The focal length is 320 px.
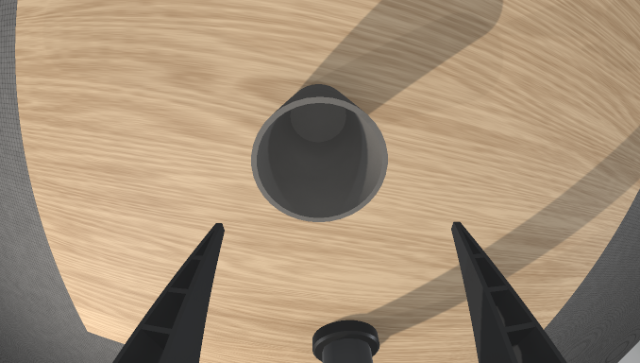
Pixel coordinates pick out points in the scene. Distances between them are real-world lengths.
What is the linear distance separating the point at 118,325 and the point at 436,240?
47.3 centimetres

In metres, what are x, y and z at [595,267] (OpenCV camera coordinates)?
(1.602, 0.496, 1.295)

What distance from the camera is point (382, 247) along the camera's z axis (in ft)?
1.033

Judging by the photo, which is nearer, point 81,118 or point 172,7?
point 172,7

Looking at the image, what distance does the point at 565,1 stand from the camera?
0.194 m

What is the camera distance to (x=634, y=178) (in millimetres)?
281

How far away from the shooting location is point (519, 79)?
23.3 cm

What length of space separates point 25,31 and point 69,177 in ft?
0.541

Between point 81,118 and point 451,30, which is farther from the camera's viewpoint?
point 81,118

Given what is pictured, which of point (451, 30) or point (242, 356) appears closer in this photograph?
point (451, 30)

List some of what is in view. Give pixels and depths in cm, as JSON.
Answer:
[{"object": "cup", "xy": [319, 156], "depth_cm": 23.8}]

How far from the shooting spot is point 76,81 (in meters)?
0.226

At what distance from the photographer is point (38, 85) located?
222 mm

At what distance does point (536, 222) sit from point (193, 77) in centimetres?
38.6

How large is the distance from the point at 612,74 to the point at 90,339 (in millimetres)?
2514

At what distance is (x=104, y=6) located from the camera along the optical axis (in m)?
0.198

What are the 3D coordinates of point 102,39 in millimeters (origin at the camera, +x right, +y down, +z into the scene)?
(-191, -124, 211)

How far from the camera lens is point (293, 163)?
0.217m
